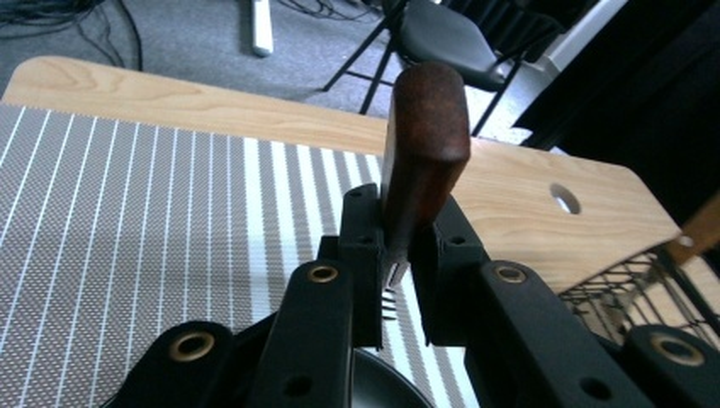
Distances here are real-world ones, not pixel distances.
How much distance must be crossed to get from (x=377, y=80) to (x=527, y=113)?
0.817m

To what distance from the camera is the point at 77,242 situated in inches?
8.11

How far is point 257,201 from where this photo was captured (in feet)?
0.891

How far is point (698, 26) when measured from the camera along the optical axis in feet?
3.782

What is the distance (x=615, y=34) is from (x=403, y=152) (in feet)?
5.186

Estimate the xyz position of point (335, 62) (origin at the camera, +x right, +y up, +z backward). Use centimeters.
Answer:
(-10.3, 59.2, -153.3)

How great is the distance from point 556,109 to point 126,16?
1.570 m

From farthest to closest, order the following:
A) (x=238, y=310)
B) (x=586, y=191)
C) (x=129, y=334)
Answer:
(x=586, y=191) > (x=238, y=310) > (x=129, y=334)

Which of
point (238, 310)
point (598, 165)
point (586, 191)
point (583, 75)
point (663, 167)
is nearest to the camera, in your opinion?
point (238, 310)

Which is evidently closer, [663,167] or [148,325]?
[148,325]

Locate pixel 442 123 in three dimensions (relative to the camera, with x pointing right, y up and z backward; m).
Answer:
(0.014, 0.014, -0.062)

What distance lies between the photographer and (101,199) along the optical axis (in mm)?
225

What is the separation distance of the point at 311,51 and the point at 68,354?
150.5 centimetres

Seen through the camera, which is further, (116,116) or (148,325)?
(116,116)

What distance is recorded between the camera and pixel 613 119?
1.383 m

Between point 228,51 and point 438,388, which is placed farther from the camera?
point 228,51

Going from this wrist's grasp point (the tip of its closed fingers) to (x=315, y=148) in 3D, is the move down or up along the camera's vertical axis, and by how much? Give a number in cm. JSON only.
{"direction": "up", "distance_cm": 5.7}

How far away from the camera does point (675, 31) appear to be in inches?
45.83

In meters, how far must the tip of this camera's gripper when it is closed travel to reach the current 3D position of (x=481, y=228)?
0.271

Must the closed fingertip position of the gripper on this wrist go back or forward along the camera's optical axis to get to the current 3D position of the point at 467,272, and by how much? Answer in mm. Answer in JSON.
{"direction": "back", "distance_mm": 36}

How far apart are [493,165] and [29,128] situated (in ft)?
1.384

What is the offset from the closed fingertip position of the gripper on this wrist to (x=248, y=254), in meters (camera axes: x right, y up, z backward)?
(-0.083, -0.026, -0.131)

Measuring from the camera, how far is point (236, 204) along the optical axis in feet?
0.861

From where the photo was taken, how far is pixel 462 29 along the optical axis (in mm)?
1130

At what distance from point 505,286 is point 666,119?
1595mm

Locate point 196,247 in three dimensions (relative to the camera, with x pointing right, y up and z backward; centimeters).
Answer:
(-10.4, -2.7, -23.2)

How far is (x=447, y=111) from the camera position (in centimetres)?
6.2
